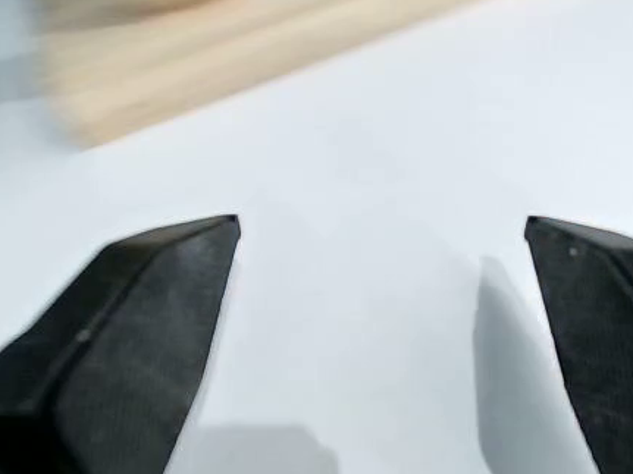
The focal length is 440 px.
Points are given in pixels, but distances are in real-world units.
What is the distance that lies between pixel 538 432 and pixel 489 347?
0.019 meters

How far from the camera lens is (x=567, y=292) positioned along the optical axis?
0.077 meters

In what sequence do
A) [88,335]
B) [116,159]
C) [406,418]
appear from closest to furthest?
1. [88,335]
2. [406,418]
3. [116,159]

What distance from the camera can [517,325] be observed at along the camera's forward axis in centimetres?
9.9

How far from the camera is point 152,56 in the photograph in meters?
0.156

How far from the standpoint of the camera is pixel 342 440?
0.090m

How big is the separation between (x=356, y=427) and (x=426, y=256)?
44mm

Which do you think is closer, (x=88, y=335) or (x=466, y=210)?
(x=88, y=335)

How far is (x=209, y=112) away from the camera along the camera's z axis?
164mm

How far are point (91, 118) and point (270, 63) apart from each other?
0.064 m

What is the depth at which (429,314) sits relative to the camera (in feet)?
0.338

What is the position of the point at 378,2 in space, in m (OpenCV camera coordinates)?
(0.025, -0.097, 0.177)

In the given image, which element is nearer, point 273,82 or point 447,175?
point 447,175

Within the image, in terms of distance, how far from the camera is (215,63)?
0.536ft

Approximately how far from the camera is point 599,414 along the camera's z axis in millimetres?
67

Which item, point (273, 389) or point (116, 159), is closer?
point (273, 389)

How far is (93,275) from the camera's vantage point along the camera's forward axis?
0.070 meters

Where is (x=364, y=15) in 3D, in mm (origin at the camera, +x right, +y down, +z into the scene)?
(20, -91, 178)

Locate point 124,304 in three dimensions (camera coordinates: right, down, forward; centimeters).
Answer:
(-2.6, 0.9, 6.5)

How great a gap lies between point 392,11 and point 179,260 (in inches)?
6.01

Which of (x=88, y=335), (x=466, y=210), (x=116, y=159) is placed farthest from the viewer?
(x=116, y=159)

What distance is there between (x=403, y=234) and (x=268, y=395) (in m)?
0.051

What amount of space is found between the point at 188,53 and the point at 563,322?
145 mm
